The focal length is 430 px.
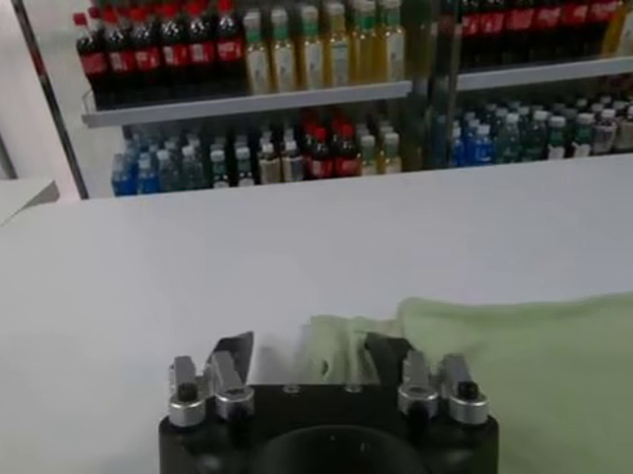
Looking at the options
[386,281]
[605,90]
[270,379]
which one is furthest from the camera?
[605,90]

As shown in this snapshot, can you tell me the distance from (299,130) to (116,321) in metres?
1.134

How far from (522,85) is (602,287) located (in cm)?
138.4

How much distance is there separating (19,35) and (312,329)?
6.523 feet

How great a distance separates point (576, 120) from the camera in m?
1.280

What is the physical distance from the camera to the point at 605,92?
4.677 ft

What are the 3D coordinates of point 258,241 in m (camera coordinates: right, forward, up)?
(-0.046, 0.328, -0.004)

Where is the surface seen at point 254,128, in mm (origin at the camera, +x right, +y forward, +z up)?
(-203, 1372, 352)

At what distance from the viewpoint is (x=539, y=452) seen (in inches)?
6.88

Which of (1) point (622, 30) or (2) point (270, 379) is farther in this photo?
(1) point (622, 30)

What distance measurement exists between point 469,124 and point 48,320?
129.1 centimetres

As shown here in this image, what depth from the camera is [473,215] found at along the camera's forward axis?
0.347 metres

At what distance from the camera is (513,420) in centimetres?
18.7

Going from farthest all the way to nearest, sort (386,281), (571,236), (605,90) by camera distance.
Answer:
(605,90) > (571,236) > (386,281)

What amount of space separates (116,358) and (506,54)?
1.286 meters

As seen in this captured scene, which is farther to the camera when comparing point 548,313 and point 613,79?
point 613,79

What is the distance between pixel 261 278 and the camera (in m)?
0.286

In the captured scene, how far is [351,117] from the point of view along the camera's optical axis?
137.3 centimetres

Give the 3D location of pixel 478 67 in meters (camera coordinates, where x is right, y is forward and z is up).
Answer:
(0.437, 1.184, 0.458)

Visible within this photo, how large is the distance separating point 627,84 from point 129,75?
1.505 meters

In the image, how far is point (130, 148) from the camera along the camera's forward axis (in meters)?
1.313

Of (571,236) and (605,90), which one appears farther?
(605,90)

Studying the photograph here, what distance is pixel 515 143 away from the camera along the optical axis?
4.180ft
